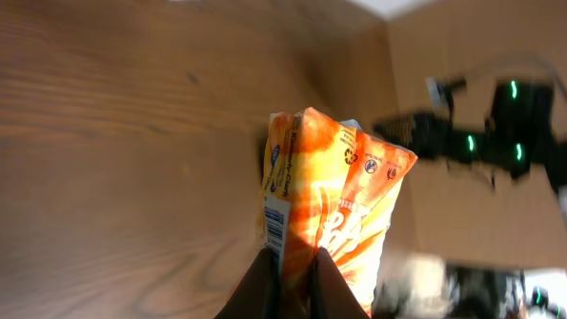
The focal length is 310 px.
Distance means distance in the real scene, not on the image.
- I'm wondering how far the spot at (105, 55) is from the spot at (378, 171).
- 413 mm.
- Which is closer to the camera if you compare the spot at (378, 171) and the spot at (278, 262)?
- The spot at (278, 262).
- how far away is the spot at (279, 248) from the camera in this shot
- 84 mm.
- From the camera's viewpoint, is the spot at (105, 55) closer in than the spot at (353, 186)? Answer yes or no.
- No.
- How far does the spot at (279, 248) sit from the spot at (102, 263)?
- 371 mm.
- What is the Euclidean distance between the spot at (353, 186) and the spot at (278, 262)?
- 36 mm.
